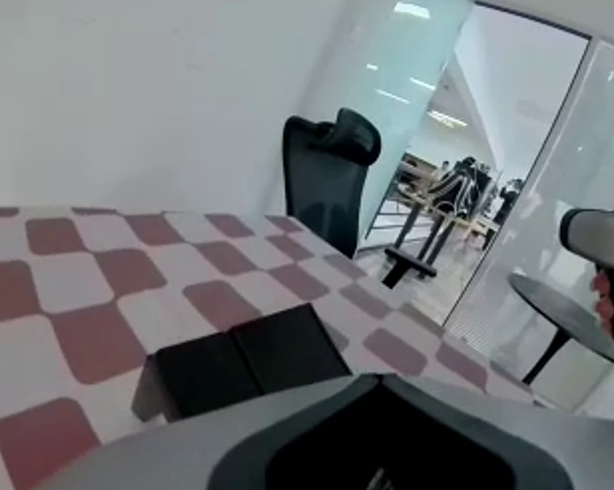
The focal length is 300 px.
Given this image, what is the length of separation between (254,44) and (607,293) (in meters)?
1.169

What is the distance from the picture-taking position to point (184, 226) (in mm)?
463

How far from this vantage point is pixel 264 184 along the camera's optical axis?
1.374 meters

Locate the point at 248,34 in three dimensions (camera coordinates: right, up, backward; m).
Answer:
(-0.228, 0.708, -0.914)

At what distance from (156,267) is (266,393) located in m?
0.252

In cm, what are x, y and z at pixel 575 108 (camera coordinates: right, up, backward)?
(160.3, 85.2, -127.9)

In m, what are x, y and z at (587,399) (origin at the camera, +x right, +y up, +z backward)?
(1.870, -1.134, -1.404)

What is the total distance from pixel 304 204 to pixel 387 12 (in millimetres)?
1095

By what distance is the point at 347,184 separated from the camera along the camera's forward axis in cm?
117.9

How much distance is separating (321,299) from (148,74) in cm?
84.1

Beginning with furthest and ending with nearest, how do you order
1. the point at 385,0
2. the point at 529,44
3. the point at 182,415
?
the point at 529,44 → the point at 385,0 → the point at 182,415

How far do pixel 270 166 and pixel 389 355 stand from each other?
3.701 ft

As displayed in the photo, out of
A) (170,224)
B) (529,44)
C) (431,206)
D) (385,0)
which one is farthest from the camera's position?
(431,206)

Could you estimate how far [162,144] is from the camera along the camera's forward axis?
37.61 inches

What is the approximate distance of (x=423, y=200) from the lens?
2495 millimetres

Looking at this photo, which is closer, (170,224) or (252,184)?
(170,224)

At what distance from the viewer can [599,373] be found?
1.348 m

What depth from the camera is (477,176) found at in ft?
7.468

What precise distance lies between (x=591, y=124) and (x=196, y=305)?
219.0cm

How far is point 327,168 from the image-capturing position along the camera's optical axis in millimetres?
1065

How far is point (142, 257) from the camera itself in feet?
1.165

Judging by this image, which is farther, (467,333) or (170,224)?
(467,333)

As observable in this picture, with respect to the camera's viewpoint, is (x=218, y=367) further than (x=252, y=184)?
No
